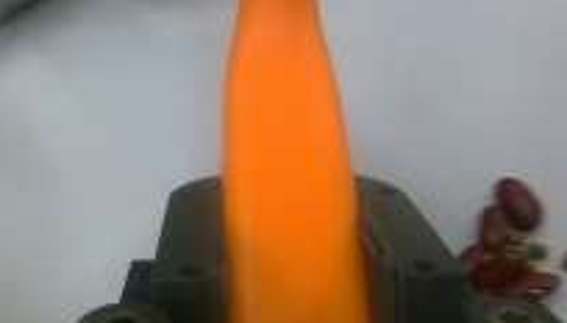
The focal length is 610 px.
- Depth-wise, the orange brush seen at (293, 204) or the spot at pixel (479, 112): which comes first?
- Of the orange brush seen at (293, 204) and the spot at pixel (479, 112), the camera is closer to the orange brush seen at (293, 204).
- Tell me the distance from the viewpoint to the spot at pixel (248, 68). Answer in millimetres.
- Looking through the camera, the spot at pixel (248, 68) is about 93 mm away.
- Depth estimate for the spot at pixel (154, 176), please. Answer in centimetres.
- Measured from the camera, the spot at pixel (154, 176) is 20.8 cm away.
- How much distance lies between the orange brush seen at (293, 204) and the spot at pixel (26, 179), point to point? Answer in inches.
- As the crow flies, the orange brush seen at (293, 204) to the spot at pixel (26, 179) is 6.6 in.
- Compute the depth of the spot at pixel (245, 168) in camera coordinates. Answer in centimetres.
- The depth of the spot at pixel (245, 168) is 8.8 cm.
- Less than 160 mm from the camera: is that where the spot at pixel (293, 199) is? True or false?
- True.
